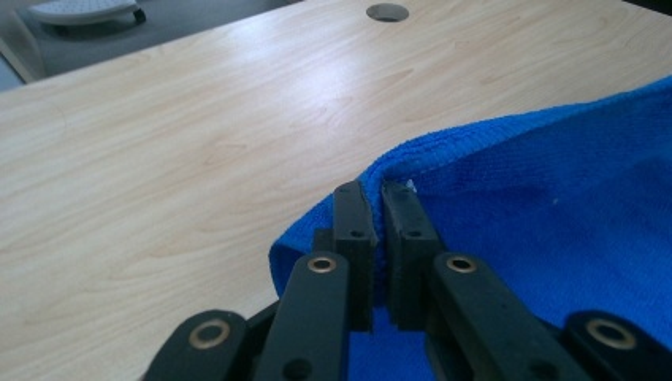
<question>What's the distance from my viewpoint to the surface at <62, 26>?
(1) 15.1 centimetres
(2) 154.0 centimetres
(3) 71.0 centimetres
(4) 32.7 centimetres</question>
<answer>(2) 154.0 centimetres</answer>
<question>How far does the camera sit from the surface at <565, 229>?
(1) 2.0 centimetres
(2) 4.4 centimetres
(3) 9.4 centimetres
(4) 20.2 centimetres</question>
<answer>(4) 20.2 centimetres</answer>
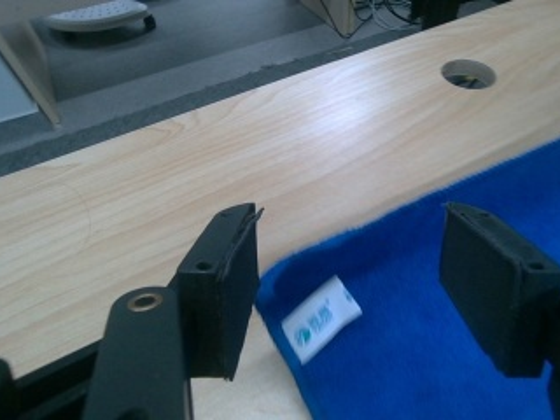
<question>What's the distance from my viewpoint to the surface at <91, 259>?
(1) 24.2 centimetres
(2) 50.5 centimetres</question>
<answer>(1) 24.2 centimetres</answer>
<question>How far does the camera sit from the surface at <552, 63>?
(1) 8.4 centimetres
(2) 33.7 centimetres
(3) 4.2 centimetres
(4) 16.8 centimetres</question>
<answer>(2) 33.7 centimetres</answer>
